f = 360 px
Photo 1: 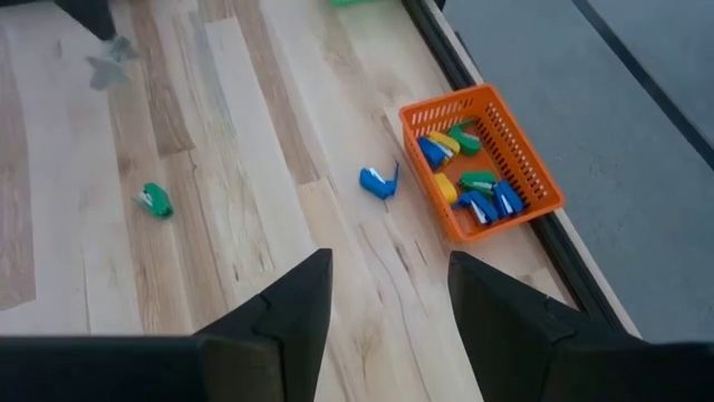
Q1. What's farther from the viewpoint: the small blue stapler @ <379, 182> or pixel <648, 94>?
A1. Pixel <648, 94>

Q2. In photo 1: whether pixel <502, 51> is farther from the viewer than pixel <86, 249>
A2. Yes

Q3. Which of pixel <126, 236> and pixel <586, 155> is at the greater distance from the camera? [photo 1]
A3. Pixel <586, 155>

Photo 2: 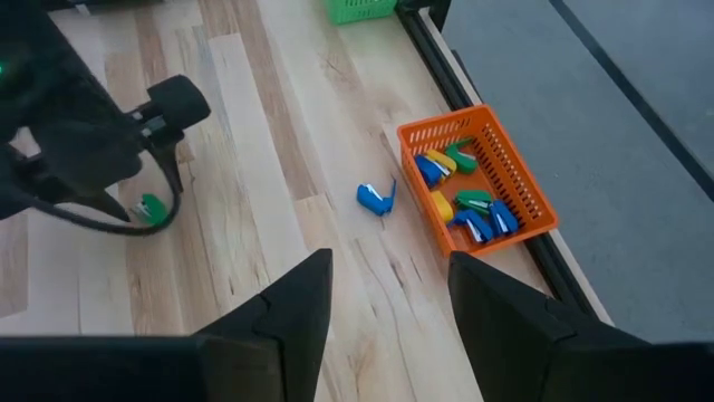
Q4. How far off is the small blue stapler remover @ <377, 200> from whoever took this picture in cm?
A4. 38.8 cm

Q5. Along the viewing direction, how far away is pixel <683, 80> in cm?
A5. 171.4 cm

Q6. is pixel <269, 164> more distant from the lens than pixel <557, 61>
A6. No

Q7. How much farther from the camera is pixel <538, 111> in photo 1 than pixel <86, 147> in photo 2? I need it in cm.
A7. 126.9 cm

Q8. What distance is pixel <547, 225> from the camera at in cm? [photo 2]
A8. 34.8 cm

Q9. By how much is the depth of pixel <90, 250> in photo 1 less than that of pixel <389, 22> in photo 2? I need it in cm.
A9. 16.4 cm

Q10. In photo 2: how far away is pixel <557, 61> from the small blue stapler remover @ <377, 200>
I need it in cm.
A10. 175.2 cm

